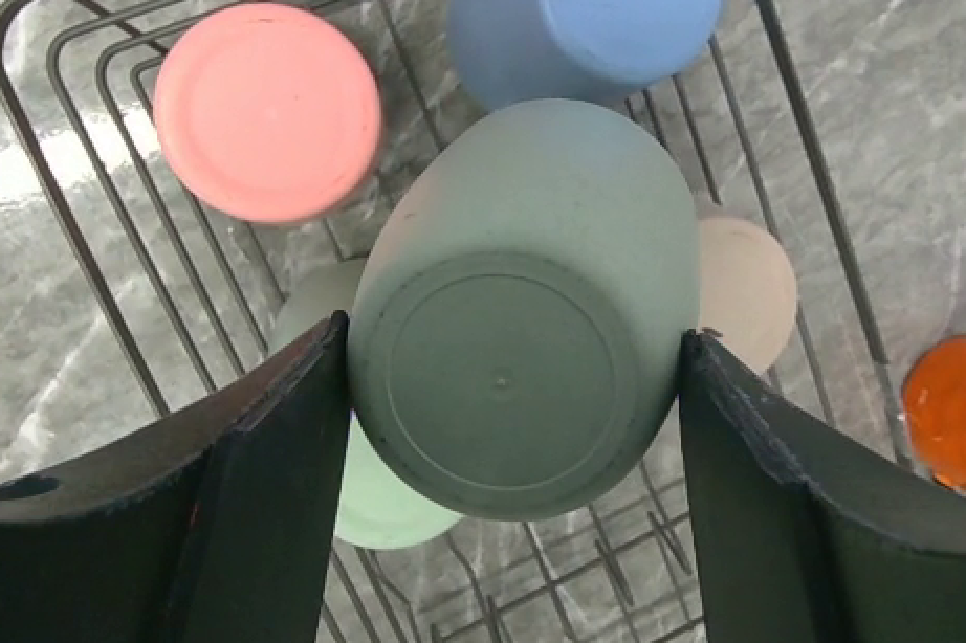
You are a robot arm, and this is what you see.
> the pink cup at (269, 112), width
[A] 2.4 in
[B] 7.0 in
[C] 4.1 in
A
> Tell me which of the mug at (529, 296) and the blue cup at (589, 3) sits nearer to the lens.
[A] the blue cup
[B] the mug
B
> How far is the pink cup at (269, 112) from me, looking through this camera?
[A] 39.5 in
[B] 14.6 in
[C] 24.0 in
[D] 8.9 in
D
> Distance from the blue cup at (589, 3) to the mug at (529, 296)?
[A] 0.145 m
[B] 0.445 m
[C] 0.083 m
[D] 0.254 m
A
